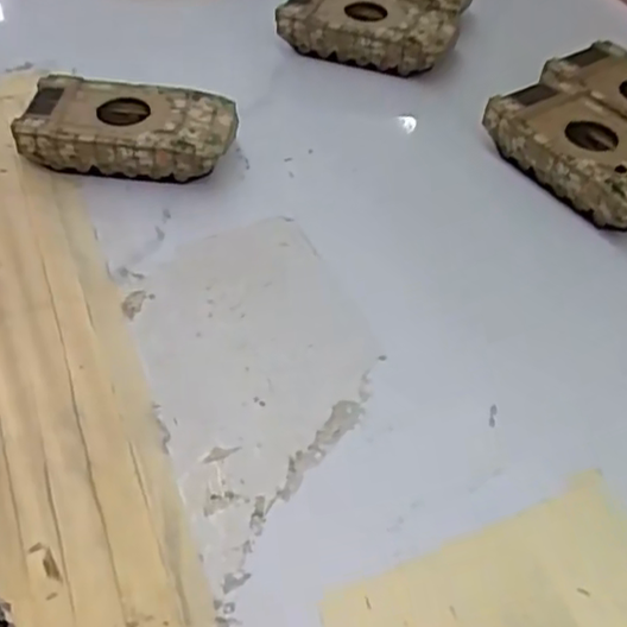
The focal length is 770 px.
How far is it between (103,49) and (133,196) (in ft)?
0.98

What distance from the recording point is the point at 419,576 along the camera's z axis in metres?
0.24

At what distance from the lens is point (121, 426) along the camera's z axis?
26.5 cm

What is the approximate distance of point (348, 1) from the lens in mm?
442

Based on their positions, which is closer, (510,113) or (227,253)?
(227,253)

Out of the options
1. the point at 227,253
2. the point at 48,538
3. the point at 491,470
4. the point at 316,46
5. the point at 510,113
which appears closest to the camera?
the point at 48,538

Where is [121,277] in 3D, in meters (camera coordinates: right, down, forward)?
(-0.080, -0.015, 0.319)

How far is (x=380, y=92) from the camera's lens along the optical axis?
1.374ft

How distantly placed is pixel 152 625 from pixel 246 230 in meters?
0.17

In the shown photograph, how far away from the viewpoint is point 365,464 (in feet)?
0.86

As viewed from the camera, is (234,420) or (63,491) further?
(234,420)

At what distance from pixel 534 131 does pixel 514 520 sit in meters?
0.19

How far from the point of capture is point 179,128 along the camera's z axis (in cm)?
34.4

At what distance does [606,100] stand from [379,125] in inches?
4.34

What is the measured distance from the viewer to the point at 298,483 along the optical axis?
10.18 inches

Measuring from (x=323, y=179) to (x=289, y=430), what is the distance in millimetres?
147

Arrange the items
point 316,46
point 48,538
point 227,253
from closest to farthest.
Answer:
point 48,538
point 227,253
point 316,46

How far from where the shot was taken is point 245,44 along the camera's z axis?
1.916 ft

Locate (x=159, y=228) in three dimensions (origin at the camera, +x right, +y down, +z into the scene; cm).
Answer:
(-6.8, -3.8, 34.0)

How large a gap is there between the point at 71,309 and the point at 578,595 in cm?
20.4

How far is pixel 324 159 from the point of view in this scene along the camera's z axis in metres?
0.38

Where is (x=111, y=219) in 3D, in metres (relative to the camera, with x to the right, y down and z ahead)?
(-0.092, -0.043, 0.347)

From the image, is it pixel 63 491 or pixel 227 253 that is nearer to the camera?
pixel 63 491
